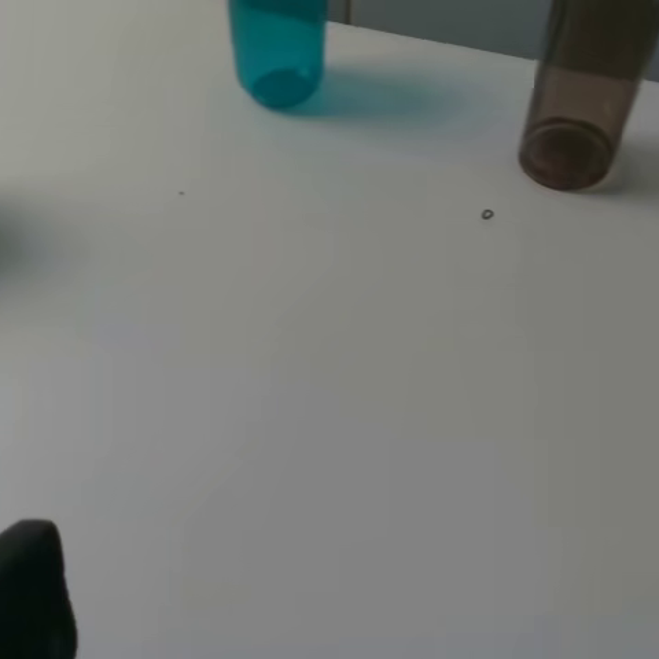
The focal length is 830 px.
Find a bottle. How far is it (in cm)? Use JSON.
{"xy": [278, 35], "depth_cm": 53.8}
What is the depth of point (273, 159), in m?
0.566
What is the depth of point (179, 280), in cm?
49.1
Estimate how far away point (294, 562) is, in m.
0.376
